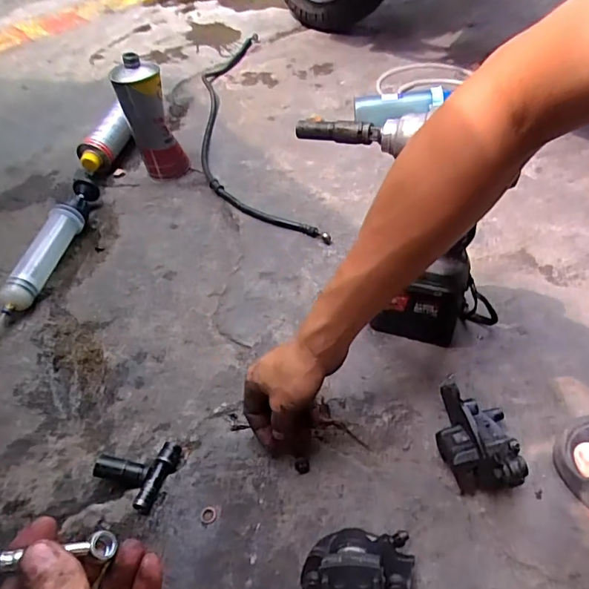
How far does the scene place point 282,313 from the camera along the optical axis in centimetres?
66.8

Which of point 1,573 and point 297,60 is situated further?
point 297,60

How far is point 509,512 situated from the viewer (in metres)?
0.475

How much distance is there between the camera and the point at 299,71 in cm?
113.0

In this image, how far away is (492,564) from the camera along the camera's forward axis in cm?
45.0

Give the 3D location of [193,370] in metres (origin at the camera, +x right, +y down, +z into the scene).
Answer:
(-0.129, 0.097, 0.617)

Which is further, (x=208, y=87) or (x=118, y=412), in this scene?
(x=208, y=87)

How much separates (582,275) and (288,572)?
536mm

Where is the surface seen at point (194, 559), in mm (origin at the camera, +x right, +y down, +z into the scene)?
(-97, 259, 470)

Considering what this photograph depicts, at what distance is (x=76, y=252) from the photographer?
78.1 centimetres

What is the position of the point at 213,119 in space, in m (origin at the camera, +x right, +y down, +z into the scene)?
(-0.168, -0.360, 0.995)

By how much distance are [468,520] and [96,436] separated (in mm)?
419

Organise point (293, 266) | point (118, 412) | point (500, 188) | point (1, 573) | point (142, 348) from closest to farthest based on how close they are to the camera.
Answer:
point (1, 573)
point (500, 188)
point (118, 412)
point (142, 348)
point (293, 266)

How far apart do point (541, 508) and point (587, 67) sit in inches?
16.10

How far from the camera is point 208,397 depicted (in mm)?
592

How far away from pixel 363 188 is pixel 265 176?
0.592 ft

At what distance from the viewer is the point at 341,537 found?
1.408 ft

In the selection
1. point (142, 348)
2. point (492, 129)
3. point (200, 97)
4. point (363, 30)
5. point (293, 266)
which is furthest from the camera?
point (363, 30)

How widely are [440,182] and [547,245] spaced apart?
462mm

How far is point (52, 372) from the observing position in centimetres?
63.1

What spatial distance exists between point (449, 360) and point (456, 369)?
0.015 meters

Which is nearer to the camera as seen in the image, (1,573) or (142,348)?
(1,573)

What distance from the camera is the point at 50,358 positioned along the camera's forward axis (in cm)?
64.6
